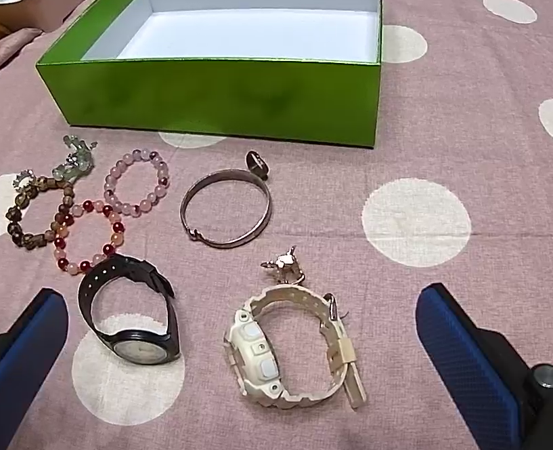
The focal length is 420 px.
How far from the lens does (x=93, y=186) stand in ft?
0.993

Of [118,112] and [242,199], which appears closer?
[242,199]

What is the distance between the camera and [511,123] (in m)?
0.294

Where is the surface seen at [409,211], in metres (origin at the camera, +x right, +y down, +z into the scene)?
(0.087, -0.008, 0.263)

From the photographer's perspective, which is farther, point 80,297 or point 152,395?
point 80,297

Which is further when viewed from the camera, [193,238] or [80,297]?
[193,238]

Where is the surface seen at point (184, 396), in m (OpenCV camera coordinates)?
(-0.048, 0.096, 0.212)

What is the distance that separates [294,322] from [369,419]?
69 mm

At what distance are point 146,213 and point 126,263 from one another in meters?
0.051

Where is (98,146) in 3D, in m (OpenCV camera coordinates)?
(-0.150, -0.064, 0.326)

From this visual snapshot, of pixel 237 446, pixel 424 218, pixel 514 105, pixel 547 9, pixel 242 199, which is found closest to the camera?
pixel 237 446

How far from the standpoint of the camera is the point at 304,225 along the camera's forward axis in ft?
0.872

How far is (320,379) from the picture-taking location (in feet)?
0.697

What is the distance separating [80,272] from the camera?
0.259 metres

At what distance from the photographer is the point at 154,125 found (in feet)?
1.053

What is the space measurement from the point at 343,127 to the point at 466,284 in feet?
0.441

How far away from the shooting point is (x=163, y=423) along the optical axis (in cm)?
20.4

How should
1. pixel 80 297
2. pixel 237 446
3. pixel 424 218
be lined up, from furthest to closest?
pixel 424 218 > pixel 80 297 > pixel 237 446

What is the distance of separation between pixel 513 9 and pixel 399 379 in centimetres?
43.8

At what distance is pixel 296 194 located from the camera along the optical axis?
0.919 ft

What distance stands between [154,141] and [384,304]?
8.50 inches

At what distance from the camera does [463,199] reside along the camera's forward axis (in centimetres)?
26.3

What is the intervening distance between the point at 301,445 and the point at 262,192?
6.52 inches
